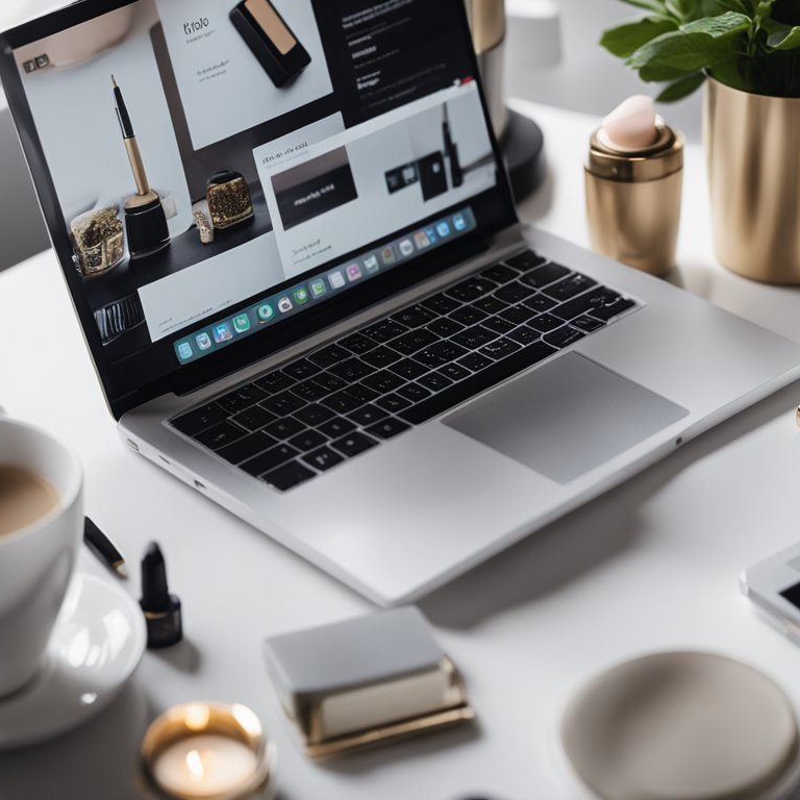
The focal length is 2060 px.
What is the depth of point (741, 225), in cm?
121.0
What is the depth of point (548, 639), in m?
0.96
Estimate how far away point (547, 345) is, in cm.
113.2
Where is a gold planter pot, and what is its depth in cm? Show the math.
Location: (785, 179)
Opposite edges: (774, 282), (795, 97)
Apparent size = √((795 - 774)² + (282 - 97)²) = 186 px
Physical size ≈ 10.7 cm
Distance = focal length · physical size / apparent size = 2060 · 10.7 / 186 = 118.5 cm
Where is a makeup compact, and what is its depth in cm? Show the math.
Location: (365, 681)
Opposite edges: (271, 681), (460, 681)
Apparent size = 460 - 271 = 189 px
Physical size ≈ 8.3 cm
Distance = focal length · physical size / apparent size = 2060 · 8.3 / 189 = 90.5 cm
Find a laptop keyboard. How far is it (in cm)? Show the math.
Location: (400, 369)
Opposite edges: (211, 449), (610, 289)
Apparent size = √((610 - 211)² + (449 - 289)²) = 430 px
Physical size ≈ 23.3 cm
Distance = focal length · physical size / apparent size = 2060 · 23.3 / 430 = 111.6 cm
